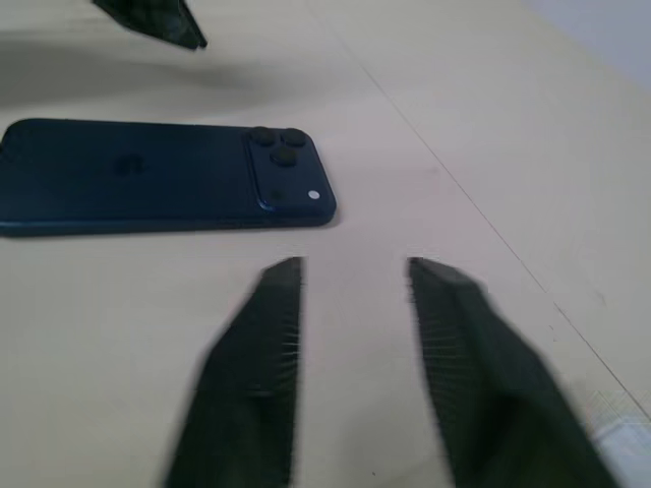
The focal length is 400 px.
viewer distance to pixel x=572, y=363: 18 centimeters
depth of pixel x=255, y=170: 22 centimeters
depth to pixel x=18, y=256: 17 centimeters
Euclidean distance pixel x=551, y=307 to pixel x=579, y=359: 3 centimeters
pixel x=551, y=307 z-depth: 21 centimeters
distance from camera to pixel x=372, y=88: 32 centimeters
